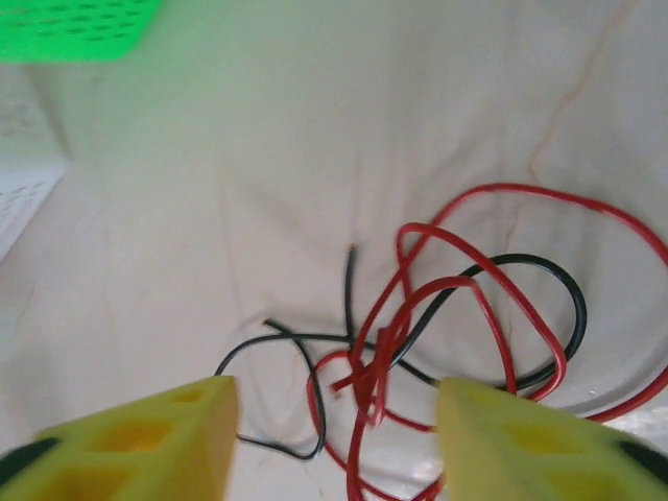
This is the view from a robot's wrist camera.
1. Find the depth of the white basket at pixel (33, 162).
Around 255 millimeters.
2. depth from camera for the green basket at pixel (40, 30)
Estimated at 166 millimeters.
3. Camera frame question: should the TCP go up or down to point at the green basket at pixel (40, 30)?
Direction: up.
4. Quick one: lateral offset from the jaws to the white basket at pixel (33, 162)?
Should be 191 millimeters to the left.
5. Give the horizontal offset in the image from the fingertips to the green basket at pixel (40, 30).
Just about 122 millimeters to the left.
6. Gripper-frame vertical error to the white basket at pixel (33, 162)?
Moving 7 millimeters up aligns it.
